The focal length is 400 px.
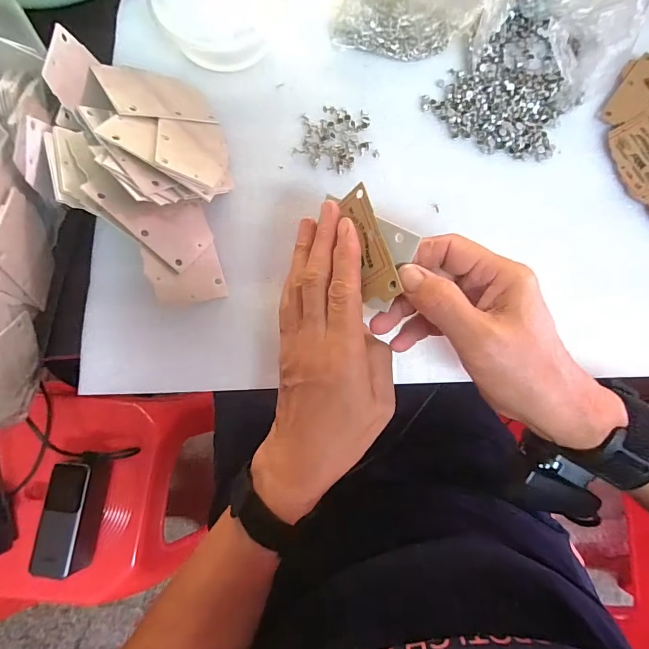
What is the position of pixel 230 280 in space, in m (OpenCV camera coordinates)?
(-0.076, -0.037, 0.322)

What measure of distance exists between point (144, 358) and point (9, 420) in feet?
0.34

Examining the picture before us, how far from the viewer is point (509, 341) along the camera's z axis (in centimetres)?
20.3

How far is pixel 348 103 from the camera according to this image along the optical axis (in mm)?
346

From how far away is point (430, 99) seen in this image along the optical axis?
1.134 feet

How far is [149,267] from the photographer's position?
0.29 metres

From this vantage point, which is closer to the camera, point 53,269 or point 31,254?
point 31,254

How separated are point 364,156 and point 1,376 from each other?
12.37 inches

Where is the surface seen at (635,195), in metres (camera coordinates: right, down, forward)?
(0.265, -0.112, 0.328)

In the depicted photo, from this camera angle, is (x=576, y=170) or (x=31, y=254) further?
(x=576, y=170)

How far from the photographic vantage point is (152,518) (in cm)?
59.0

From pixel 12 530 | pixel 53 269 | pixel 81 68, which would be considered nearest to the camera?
pixel 81 68

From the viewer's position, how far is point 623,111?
0.34m

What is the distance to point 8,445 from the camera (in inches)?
22.41

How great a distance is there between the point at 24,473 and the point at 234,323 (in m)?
0.48

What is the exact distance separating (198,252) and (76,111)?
133mm

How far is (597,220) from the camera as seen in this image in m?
0.34

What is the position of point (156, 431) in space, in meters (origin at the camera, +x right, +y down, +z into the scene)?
(-0.246, 0.153, 0.603)

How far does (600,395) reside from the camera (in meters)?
0.22

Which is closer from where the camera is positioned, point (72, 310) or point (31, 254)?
point (31, 254)

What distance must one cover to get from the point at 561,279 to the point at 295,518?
29.7cm

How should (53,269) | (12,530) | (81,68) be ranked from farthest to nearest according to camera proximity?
(12,530)
(53,269)
(81,68)

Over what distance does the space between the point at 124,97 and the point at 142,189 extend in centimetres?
8.4
